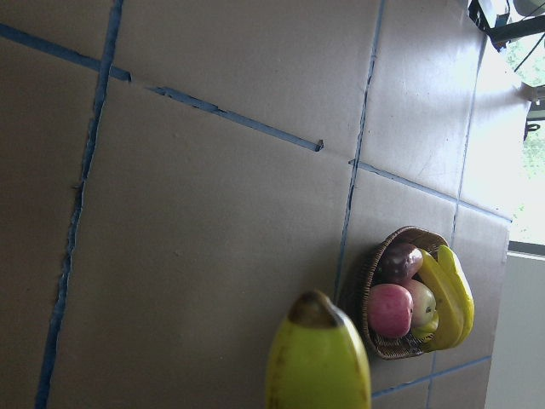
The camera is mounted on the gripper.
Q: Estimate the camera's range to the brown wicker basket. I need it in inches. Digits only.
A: 25.3
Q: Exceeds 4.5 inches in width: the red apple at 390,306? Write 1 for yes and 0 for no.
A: 0
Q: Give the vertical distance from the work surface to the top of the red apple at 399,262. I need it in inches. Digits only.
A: 2.5
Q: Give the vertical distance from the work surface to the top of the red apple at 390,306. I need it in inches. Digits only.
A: 3.4
